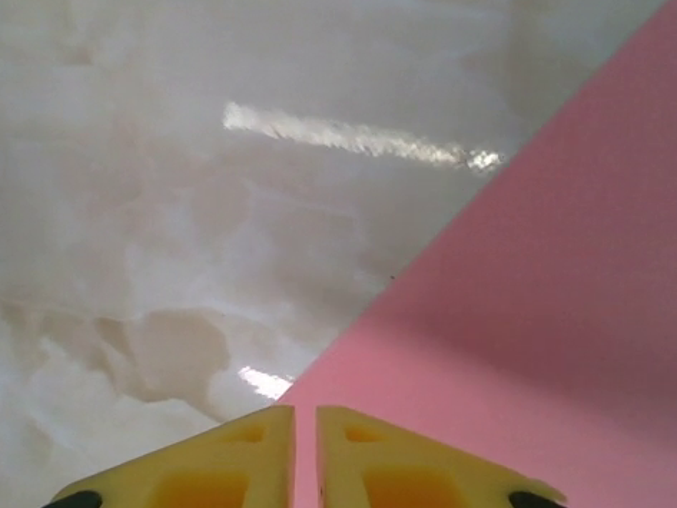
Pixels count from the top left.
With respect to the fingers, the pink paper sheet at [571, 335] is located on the right.
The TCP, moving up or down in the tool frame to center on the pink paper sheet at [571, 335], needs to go 0.9 cm up.
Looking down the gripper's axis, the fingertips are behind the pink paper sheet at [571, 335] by 1.3 cm.
